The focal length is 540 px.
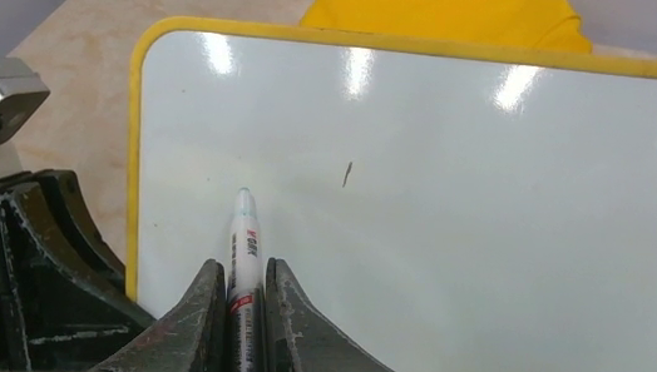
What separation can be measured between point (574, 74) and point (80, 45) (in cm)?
58.8

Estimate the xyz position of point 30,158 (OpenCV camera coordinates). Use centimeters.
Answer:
(-30.0, -2.8, 51.5)

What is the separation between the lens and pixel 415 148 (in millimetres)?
222

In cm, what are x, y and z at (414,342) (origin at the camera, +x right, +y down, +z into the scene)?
(3.7, 6.9, 24.4)

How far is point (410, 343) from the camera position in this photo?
244 millimetres

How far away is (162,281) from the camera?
0.262 meters

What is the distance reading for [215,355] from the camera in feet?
0.316

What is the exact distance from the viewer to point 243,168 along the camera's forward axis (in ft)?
0.789

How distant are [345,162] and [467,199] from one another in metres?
0.051

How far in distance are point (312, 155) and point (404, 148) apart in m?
0.038

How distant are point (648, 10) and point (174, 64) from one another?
507 millimetres

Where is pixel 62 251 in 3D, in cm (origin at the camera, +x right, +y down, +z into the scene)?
(-13.0, 3.2, 25.0)

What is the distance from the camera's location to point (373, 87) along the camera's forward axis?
22.0 cm

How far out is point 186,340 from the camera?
0.295 ft

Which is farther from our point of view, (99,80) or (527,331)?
(99,80)

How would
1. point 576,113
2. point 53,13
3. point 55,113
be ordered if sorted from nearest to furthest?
point 576,113, point 55,113, point 53,13

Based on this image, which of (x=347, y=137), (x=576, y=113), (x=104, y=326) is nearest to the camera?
(x=576, y=113)

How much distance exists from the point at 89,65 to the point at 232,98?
1.479 ft

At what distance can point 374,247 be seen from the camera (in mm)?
237

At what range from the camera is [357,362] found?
0.277 feet

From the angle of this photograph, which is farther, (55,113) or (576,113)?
(55,113)

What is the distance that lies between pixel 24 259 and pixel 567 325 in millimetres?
240

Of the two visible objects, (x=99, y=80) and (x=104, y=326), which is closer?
(x=104, y=326)
